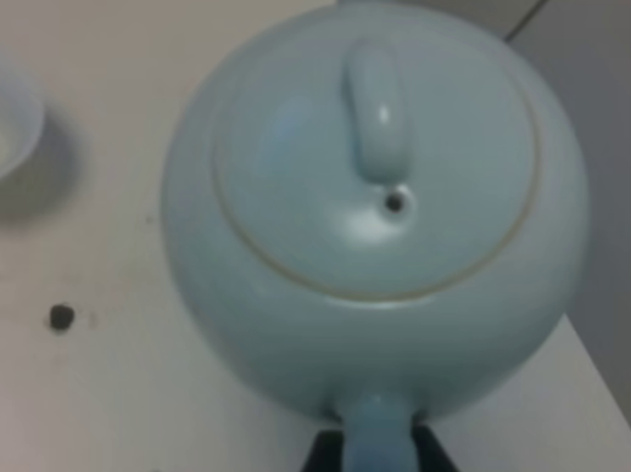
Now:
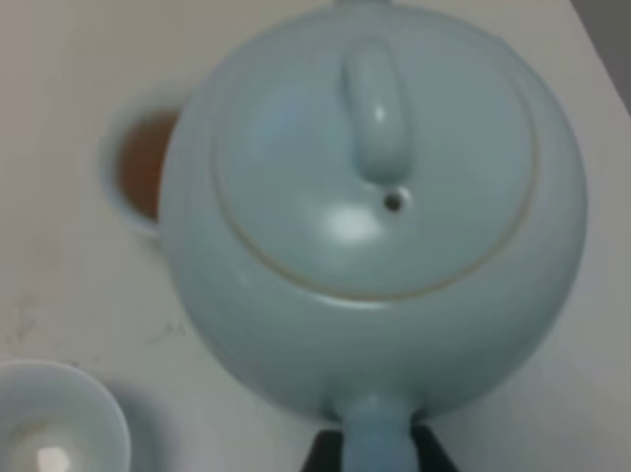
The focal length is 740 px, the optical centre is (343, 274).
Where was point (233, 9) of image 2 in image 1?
out of view
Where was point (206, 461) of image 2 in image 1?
[1, 416]
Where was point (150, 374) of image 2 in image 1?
out of view
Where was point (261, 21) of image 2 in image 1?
out of view
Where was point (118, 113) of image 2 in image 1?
out of view
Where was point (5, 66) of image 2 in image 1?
out of view
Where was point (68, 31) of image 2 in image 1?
out of view
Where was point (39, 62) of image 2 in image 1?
out of view
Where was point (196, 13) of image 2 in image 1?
out of view
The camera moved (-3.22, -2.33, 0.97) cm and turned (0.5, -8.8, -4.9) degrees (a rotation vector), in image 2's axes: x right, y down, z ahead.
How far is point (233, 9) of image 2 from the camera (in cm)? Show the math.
Match in image 1: out of view, so can't triangulate
Depth by eye ≈ 31.2 cm
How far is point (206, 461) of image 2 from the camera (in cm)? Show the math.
Match in image 1: (1, 416)
Lens distortion: small
With the camera's turn undone = (1, 416) rotated by (-0.5, 8.8, 4.9) degrees = (120, 391)
Shift in x = 120 - 206 = -86 px
Pixels from centre = 120 - 343 = -223 px
Depth = (focal length × move right - pixels from centre × move ahead) / shift = (740 × (-3.22) - (-223) × 0.97) / (-86) = (-2382.8 - (-216.31)) / (-86) = -2166.49 / (-86) = 25.2 cm
